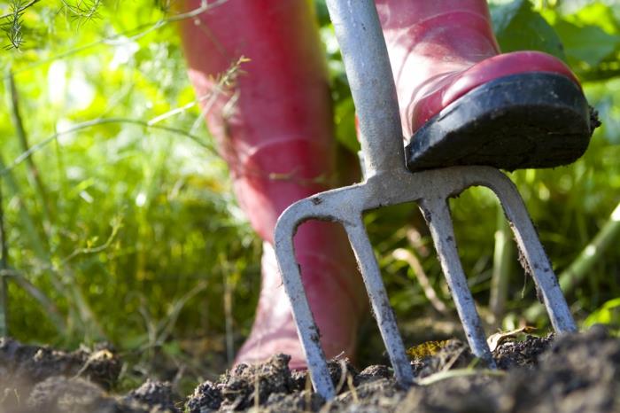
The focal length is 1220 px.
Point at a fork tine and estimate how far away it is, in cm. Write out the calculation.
Position in the image: (300, 305)
Opposite edges: (281, 216), (325, 399)
Size in pixels = sqrt((325 - 281)**2 + (399 - 216)**2) = 188 px
Actual size ~ 18.0 cm
Distance = focal length * actual size / size in pixels = 1220 * 18.0 / 188 = 116.8 cm
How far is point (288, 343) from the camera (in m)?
1.486
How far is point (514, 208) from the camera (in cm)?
120.6
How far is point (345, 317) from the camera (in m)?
1.560
